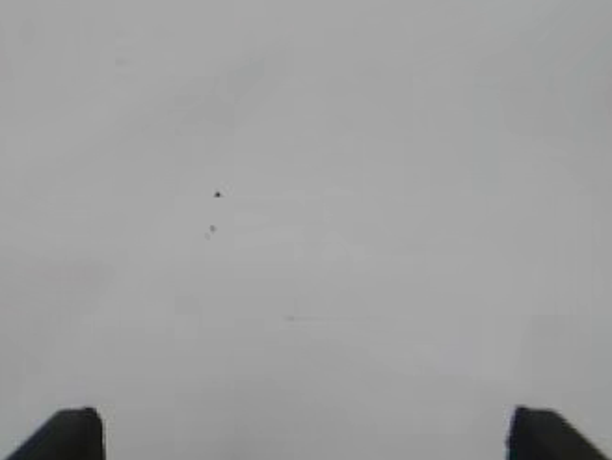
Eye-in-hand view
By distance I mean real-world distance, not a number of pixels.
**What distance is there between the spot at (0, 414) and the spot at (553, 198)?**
That's roughly 25 centimeters.

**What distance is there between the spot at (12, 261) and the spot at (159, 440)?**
That's roughly 11 centimeters.

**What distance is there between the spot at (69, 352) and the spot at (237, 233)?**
That's roughly 9 centimeters.

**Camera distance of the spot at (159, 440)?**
Looks like 36 centimeters.

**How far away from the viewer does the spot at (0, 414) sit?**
Estimated at 36 centimeters.

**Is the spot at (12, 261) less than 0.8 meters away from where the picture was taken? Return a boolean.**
true

